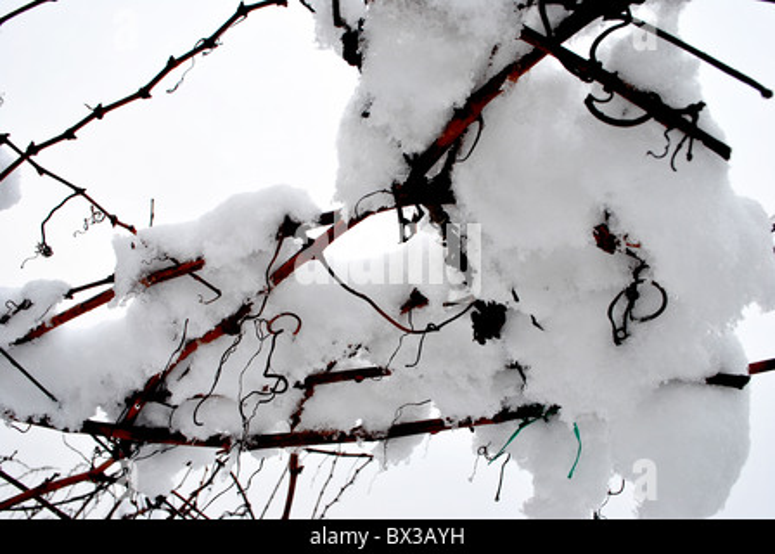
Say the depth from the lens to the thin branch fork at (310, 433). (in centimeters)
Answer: That's 35.1 centimeters.
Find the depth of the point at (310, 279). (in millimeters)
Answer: The depth is 310 millimeters.
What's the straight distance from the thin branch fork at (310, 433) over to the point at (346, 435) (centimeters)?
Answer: 2.7 centimeters
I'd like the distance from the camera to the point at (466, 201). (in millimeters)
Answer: I'd say 236 millimeters.
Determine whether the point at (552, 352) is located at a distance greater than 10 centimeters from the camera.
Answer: yes
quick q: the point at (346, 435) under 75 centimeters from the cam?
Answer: yes
